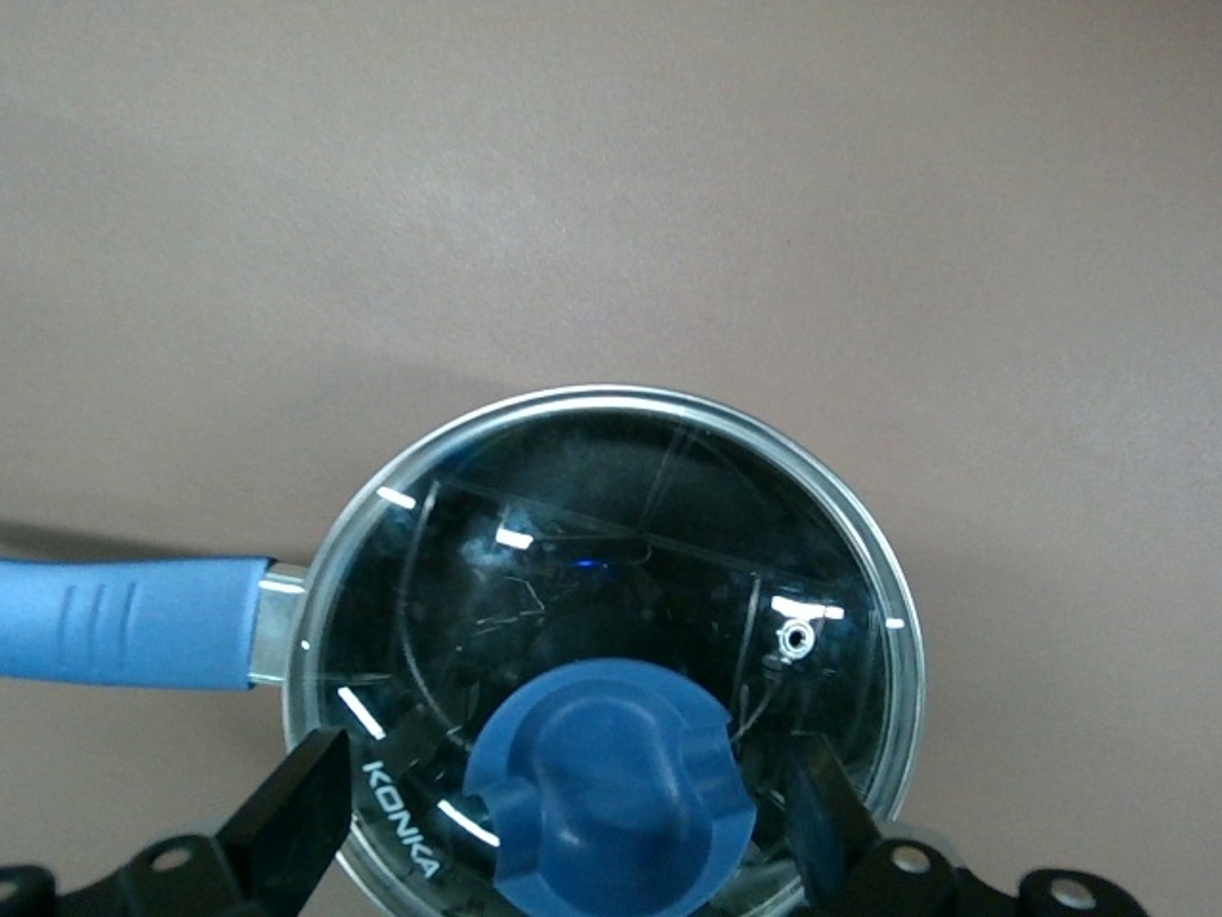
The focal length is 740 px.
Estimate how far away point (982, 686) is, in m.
0.30
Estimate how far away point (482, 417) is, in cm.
19.2
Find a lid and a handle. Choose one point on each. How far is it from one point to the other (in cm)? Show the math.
Lid: pixel (566, 526), depth ≈ 20.2 cm
Handle: pixel (134, 621), depth ≈ 19.6 cm
Difference across the image ≈ 11.8 cm
Depth difference = 20.2 - 19.6 = 0.6 cm
Straight-line distance = √(difference across the image² + depth difference²) = √(11.8² + 0.6²) = 11.8 cm
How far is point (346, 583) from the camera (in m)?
0.20
